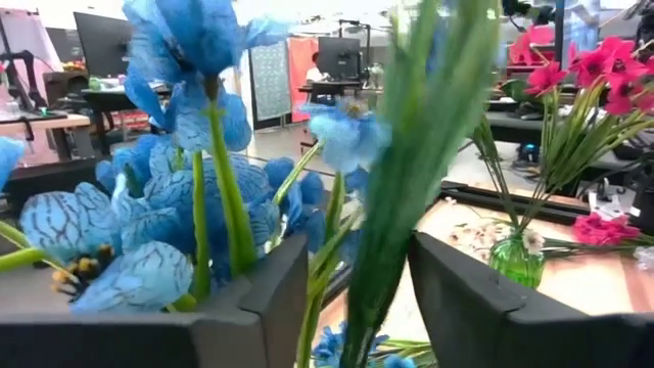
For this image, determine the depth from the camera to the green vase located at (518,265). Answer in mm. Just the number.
437

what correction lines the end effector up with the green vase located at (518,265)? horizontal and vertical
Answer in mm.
right 240, then down 191

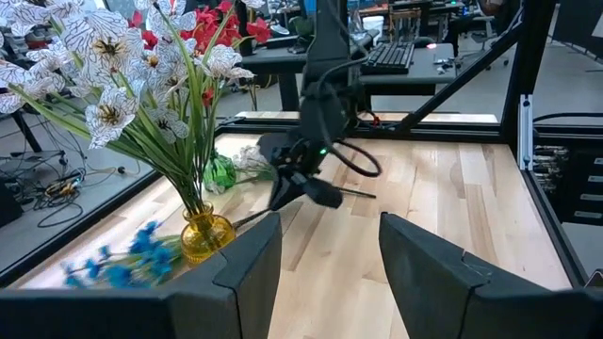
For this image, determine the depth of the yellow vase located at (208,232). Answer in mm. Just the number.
338

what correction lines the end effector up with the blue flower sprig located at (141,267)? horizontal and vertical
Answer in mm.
left 244, then down 221

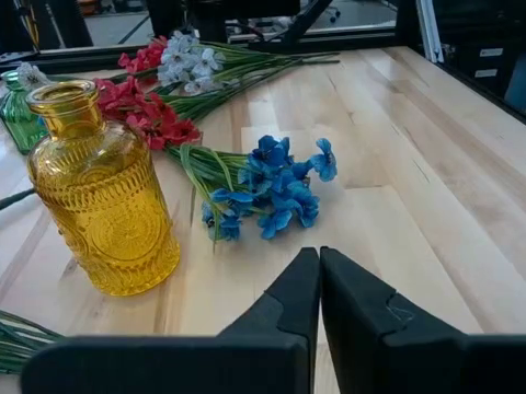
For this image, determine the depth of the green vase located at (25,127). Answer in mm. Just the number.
378

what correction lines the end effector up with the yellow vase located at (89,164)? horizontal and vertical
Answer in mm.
left 115, then up 10

